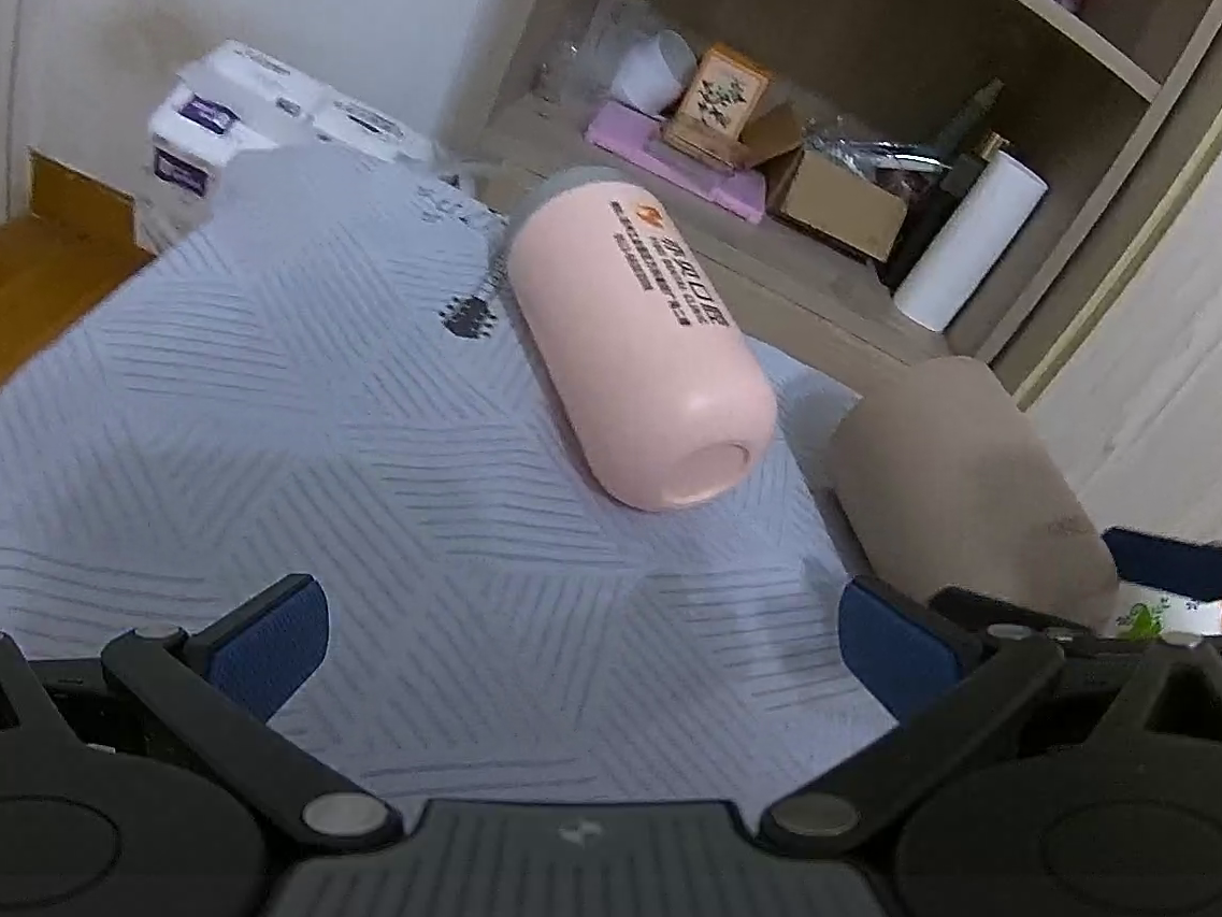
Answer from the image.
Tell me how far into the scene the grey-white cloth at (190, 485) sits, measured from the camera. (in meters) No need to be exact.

Roughly 0.19 m.

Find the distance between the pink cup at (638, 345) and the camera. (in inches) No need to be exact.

The depth is 9 in.

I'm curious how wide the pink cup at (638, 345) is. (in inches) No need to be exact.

Something like 2 in.

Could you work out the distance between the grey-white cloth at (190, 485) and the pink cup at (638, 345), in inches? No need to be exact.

Roughly 5 in in a straight line.

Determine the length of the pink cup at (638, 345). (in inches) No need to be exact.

About 5 in.

